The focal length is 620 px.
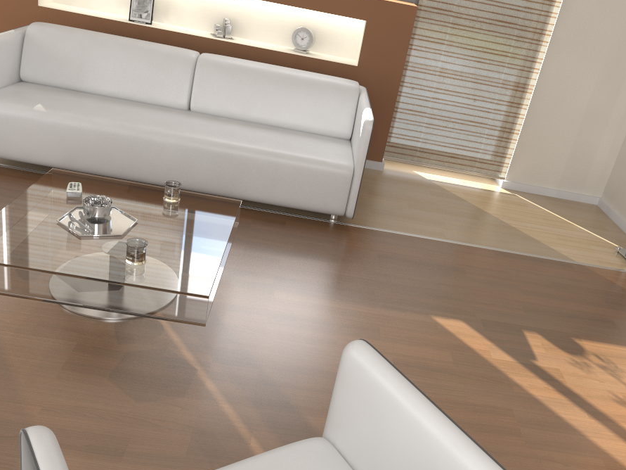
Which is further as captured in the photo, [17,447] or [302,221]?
[302,221]

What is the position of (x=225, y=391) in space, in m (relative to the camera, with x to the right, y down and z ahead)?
(-0.31, 0.55, 2.23)

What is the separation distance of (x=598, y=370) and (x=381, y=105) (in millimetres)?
2502

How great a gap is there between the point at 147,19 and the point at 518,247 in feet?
9.80

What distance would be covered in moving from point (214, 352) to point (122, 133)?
5.25ft

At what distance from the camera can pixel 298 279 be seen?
9.94ft

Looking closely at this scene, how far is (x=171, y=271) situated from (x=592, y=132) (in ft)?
12.1

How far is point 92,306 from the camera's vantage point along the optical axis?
7.34 ft

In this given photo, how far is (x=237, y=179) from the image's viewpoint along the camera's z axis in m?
3.55

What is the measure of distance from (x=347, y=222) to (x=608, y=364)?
162 cm

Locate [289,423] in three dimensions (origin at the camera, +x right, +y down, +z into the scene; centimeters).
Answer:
(-8, 64, 213)

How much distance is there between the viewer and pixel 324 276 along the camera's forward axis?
3.10 m

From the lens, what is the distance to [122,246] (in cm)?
242

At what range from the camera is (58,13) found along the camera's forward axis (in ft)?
14.3

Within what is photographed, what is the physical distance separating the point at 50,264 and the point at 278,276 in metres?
1.11

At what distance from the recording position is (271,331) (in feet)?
8.53

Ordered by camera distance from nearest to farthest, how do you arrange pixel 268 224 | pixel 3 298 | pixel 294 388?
pixel 294 388
pixel 3 298
pixel 268 224

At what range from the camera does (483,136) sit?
15.5 feet

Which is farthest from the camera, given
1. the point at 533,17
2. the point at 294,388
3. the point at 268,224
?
the point at 533,17

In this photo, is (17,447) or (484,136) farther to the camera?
(484,136)

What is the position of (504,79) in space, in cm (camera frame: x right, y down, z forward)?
(141, -114, 453)

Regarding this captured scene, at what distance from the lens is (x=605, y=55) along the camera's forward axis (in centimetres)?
445

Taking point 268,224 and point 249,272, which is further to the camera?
point 268,224
